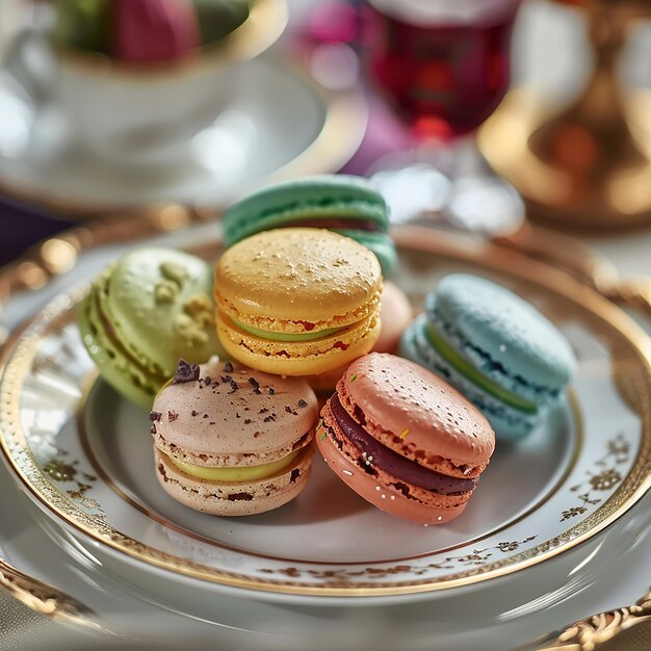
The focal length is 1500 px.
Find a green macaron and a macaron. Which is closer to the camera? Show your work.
Green macaron: at (317, 212), depth ≈ 43.9 cm
Macaron: at (404, 440), depth ≈ 38.3 cm
Comparison: 38.3 < 43.9
Closer to the camera: macaron
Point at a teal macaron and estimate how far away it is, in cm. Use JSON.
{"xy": [492, 350], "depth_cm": 42.0}
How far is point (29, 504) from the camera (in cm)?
39.4
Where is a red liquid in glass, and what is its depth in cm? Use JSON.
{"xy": [440, 70], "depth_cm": 53.6}
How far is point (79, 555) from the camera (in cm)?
38.0
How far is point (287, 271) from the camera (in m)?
0.406
